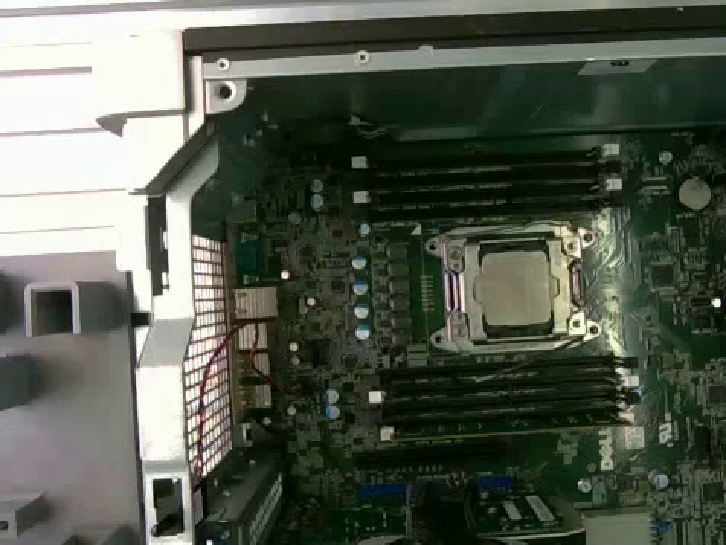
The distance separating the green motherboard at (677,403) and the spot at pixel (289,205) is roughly 264 mm.
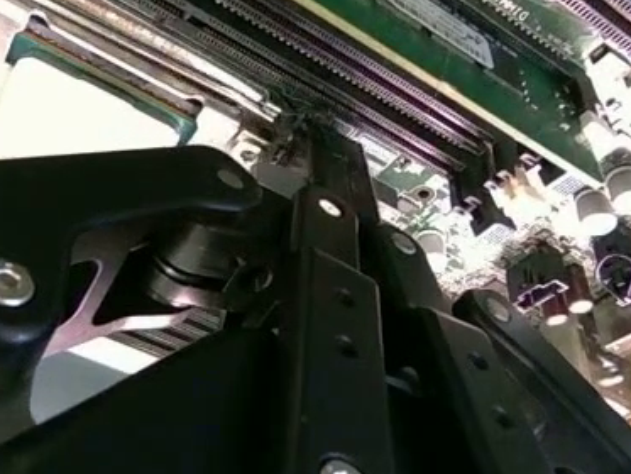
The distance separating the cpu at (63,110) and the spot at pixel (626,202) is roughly 129 mm.
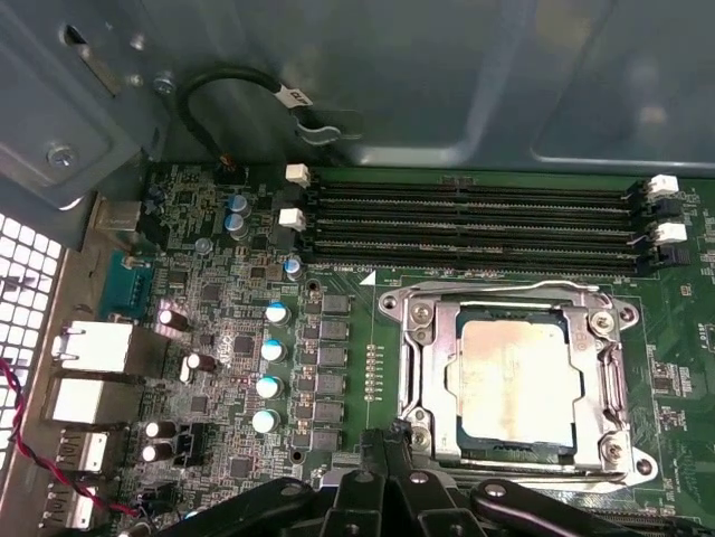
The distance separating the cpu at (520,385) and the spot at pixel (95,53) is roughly 175 mm.
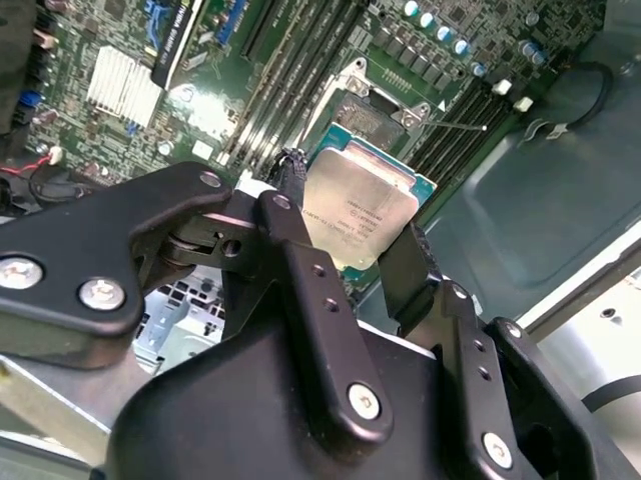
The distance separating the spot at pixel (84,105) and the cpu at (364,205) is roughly 252 mm.
